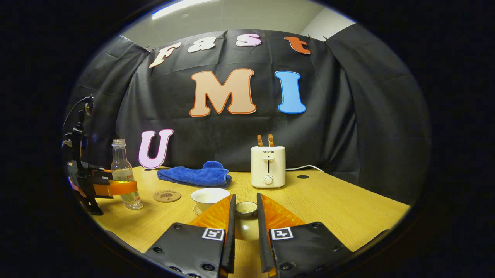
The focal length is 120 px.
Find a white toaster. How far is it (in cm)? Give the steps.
Location: (267, 155)
Edges: (250, 166), (285, 166)
Size in the image = 285 - 250 = 35 px
Physical size ~ 12.5 cm
Depth = focal length * physical size / size in the image = 120 * 12.5 / 35 = 42.9 cm
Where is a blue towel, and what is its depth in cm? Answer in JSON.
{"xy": [210, 177], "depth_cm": 45.5}
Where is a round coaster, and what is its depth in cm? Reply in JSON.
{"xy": [165, 196], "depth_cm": 29.4}
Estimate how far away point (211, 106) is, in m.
0.669
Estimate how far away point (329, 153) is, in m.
0.603
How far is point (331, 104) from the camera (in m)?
0.591
